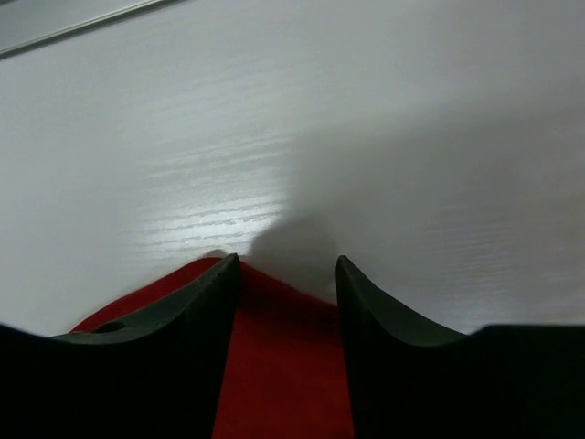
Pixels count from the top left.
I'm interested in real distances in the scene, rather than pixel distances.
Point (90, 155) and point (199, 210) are 2.3 inches apart.
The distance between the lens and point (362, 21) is 5.3 inches.
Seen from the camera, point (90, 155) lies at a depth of 6.4 inches.
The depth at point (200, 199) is 6.2 inches.
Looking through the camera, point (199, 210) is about 6.2 inches away.
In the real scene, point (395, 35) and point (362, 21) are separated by 0.5 inches, point to point.
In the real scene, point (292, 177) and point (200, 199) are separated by 1.7 inches, point to point.
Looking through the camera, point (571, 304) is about 5.5 inches away.
